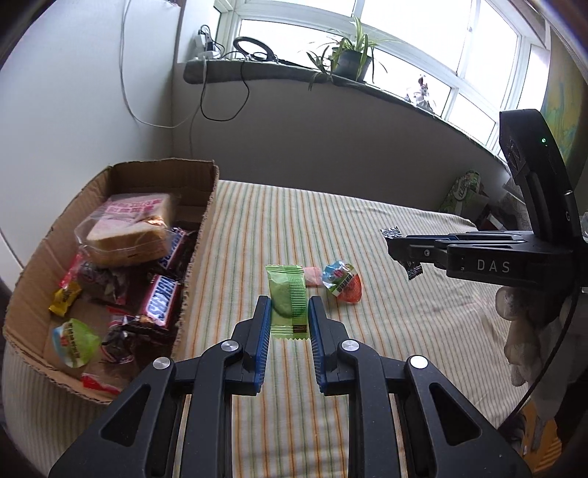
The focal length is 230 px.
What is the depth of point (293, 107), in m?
0.58
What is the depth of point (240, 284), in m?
0.21
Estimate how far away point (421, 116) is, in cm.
59.1
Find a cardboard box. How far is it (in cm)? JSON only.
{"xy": [200, 235], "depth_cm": 16.3}
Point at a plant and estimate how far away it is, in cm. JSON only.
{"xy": [347, 63], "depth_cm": 49.7}
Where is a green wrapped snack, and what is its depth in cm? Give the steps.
Position in the image: (289, 298)
Edge pixels: (285, 265), (291, 339)
Apparent size = sqrt((291 - 285)**2 + (339 - 265)**2) = 74 px
Physical size ~ 4.3 cm
Depth = focal length * physical size / apparent size = 230 * 4.3 / 74 = 13.4 cm
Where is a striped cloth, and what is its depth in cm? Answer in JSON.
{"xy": [404, 328], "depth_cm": 20.7}
